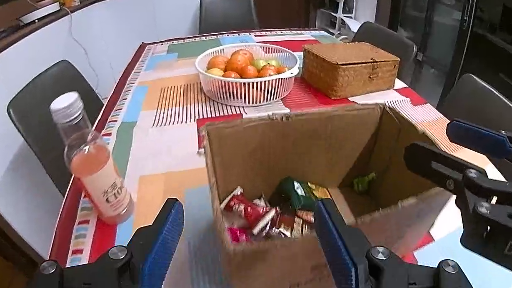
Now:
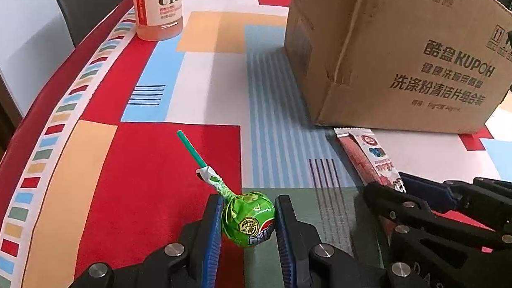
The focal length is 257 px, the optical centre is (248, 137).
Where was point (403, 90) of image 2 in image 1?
[302, 283]
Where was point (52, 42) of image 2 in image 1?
[28, 160]
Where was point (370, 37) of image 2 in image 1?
[255, 282]
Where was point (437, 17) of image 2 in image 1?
[314, 255]
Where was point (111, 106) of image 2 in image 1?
out of view
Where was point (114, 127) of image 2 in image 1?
out of view
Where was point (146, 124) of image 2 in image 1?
out of view
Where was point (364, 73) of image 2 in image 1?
out of view
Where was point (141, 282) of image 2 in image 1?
on the gripper
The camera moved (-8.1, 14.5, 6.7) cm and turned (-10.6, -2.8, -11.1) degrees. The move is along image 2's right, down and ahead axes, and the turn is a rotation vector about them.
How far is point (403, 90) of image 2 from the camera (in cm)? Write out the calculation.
Same point in image 1: (302, 283)
Lens distortion: too large to triangulate
Depth by eye ≈ 17.1 cm
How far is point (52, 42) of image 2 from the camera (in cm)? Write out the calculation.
Same point in image 1: (28, 160)
Lens distortion: too large to triangulate
Depth by eye ≈ 70.8 cm
